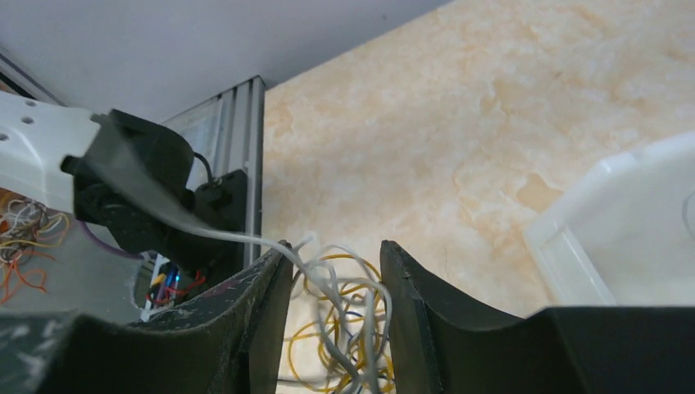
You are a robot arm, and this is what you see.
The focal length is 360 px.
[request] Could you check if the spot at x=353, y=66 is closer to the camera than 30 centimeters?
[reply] no
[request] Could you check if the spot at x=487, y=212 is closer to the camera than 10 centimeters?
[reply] no
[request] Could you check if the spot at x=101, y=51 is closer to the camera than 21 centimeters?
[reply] no
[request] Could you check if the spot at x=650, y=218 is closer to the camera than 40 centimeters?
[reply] yes
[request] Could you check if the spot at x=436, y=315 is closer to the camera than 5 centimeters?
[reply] no
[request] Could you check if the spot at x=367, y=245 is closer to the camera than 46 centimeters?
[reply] yes
